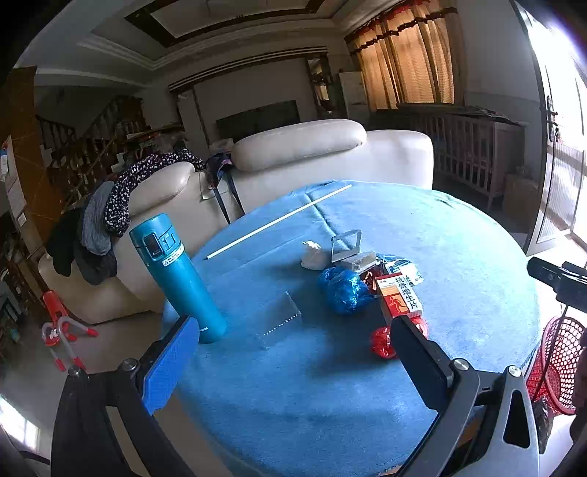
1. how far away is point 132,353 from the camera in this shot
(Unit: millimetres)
1046 mm
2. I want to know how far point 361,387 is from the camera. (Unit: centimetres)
23.5 cm
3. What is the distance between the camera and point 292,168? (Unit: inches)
31.7 in
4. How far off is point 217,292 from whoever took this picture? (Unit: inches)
17.8 in
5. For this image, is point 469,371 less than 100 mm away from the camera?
Yes
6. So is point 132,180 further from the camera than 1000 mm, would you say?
No
